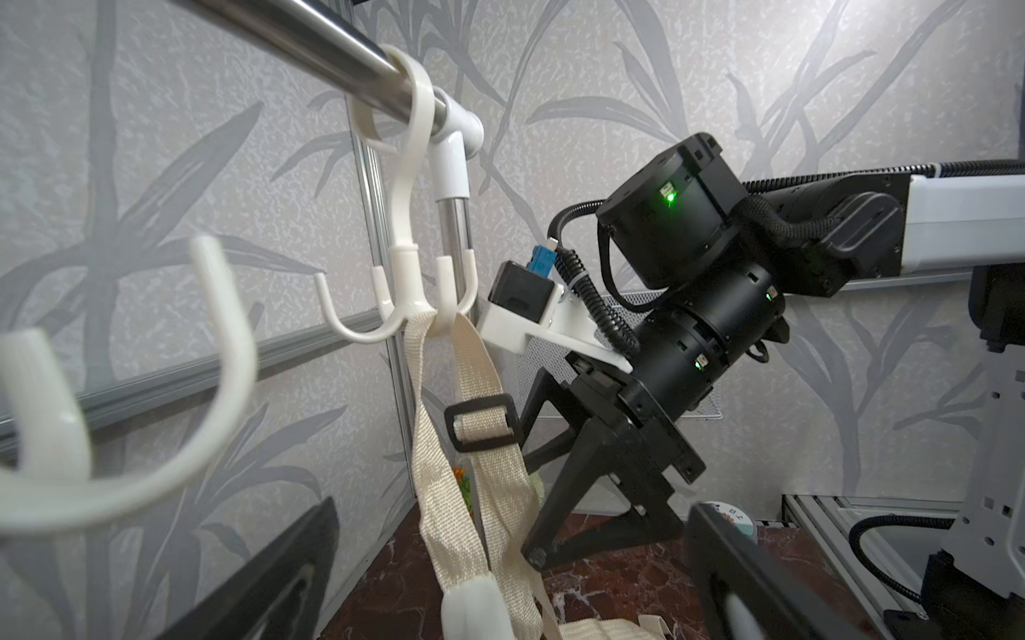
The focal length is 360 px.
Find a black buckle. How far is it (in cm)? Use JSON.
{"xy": [471, 405], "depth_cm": 18.7}
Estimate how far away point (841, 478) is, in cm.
62.6
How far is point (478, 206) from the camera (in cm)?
70.5
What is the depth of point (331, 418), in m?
0.62
